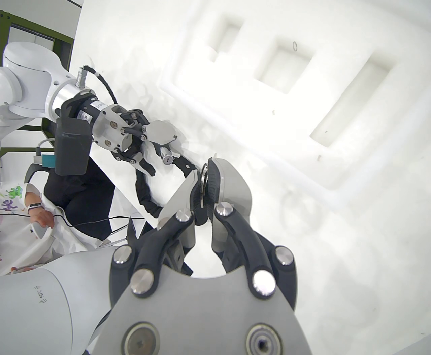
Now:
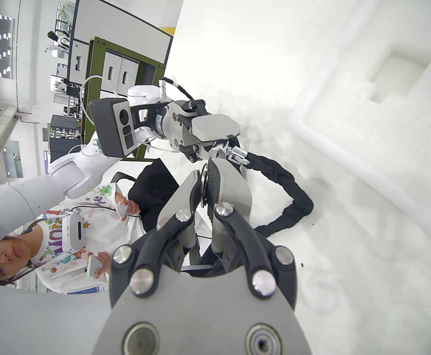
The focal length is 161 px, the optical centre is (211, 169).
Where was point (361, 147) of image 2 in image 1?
[206, 96]
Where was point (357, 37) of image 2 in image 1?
[200, 11]
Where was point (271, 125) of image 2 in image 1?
[161, 91]
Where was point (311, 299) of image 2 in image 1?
[204, 233]
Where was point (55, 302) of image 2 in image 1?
out of view
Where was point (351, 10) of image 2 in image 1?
out of view
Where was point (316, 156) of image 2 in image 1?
[192, 113]
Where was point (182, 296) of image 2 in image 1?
on the gripper
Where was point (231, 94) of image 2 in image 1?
[130, 66]
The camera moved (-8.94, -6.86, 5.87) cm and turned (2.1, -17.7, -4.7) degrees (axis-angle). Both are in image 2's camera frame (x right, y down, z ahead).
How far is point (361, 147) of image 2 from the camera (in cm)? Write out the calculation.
In image 1: (206, 96)
Lens distortion: too large to triangulate
Depth ~ 16.0 cm
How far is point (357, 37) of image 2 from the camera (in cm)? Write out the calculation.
In image 1: (200, 11)
Lens distortion: too large to triangulate
Depth ~ 15.3 cm
